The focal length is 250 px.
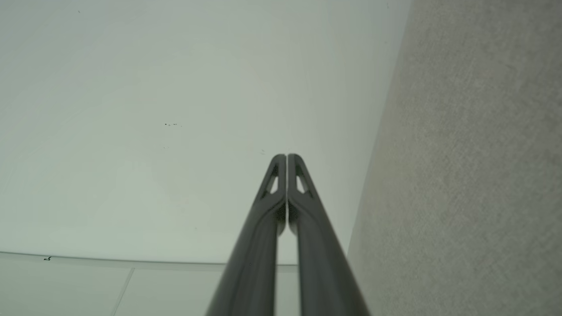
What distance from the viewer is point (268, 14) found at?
1.617ft

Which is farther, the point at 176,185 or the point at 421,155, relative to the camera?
the point at 176,185

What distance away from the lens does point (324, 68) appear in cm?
54.4

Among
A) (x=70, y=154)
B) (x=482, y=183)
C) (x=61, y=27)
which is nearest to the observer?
(x=482, y=183)

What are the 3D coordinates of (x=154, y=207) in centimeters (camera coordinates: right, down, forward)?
(-37.8, 14.6, 74.1)

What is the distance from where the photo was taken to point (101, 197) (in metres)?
0.721

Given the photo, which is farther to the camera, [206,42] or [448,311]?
[206,42]

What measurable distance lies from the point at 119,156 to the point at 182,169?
165 millimetres

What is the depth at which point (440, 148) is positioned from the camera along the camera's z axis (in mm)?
217

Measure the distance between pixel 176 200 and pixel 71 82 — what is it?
387mm

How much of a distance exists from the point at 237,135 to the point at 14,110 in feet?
1.819

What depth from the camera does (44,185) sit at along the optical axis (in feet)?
2.297

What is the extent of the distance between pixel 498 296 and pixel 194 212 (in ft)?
2.380

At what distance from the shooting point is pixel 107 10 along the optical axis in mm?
486

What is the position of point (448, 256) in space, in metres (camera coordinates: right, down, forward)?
(0.138, 0.082, 0.201)

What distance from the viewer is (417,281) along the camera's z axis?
251 millimetres

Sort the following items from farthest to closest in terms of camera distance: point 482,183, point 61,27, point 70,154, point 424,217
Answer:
1. point 70,154
2. point 61,27
3. point 424,217
4. point 482,183

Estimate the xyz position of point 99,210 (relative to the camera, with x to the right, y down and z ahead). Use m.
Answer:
(-0.550, 0.160, 0.748)

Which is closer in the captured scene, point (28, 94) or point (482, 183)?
point (482, 183)

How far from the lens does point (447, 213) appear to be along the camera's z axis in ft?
0.675

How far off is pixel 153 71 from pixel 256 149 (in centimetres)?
29.8

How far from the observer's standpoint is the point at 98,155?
650 mm

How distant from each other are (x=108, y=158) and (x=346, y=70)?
0.646 m
